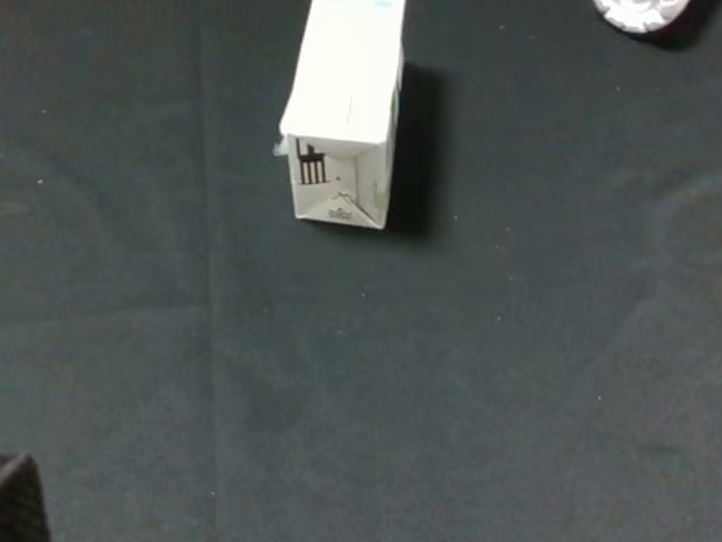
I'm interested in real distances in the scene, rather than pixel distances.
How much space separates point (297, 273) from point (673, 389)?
167 millimetres

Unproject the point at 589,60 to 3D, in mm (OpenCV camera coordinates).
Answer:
(119, -110, 474)

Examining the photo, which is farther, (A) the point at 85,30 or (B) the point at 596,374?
(A) the point at 85,30

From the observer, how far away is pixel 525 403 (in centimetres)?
37.1

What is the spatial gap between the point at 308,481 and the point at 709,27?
32.8 cm

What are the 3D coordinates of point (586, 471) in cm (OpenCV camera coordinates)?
(8.9, 7.9, 35.7)

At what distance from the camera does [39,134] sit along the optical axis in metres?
0.44

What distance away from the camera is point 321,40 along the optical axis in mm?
386

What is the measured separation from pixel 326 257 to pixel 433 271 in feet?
0.16

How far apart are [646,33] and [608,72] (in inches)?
1.45

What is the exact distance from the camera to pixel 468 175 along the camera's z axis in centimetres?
43.2

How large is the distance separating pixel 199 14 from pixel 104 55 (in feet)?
0.18

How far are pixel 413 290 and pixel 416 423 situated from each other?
63 millimetres

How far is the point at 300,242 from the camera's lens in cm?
40.8

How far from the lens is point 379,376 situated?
1.231ft

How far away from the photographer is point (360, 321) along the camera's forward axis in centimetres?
38.9

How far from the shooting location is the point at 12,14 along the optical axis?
47.7 centimetres

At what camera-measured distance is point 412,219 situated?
418 mm

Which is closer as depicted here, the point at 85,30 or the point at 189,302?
the point at 189,302

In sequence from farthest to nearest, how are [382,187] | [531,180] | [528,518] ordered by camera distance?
[531,180]
[382,187]
[528,518]

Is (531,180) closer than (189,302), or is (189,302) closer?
(189,302)

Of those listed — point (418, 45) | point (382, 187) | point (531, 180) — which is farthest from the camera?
point (418, 45)

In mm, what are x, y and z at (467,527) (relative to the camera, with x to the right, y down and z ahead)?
(40, 98, 344)
